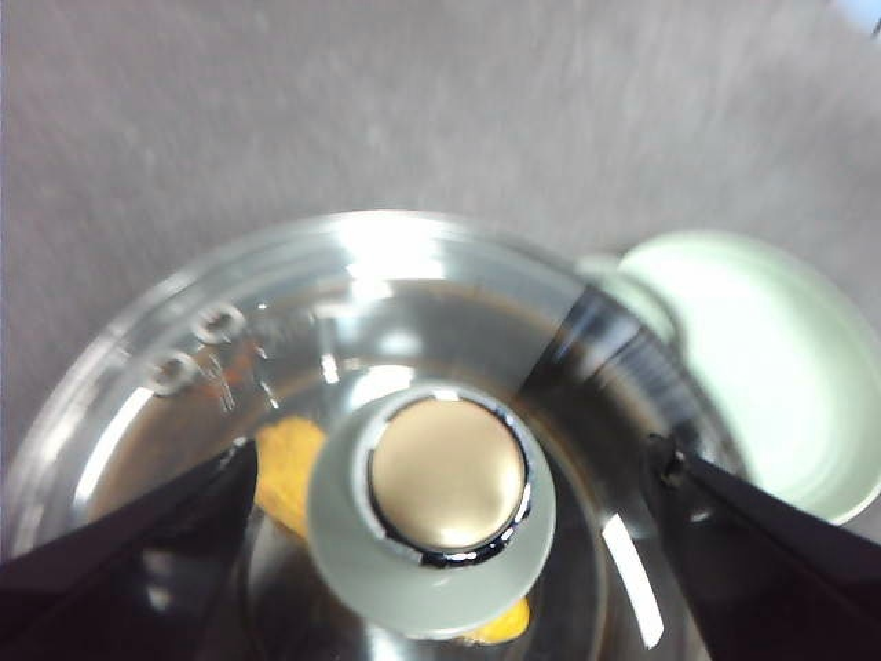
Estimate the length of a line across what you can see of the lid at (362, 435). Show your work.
Real size: about 24.3 cm
Edges: (28, 435), (726, 435)
Size in pixels = 726 - 28 = 698 px
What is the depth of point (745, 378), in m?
0.41
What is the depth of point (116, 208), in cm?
41.1
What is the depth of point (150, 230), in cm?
40.6
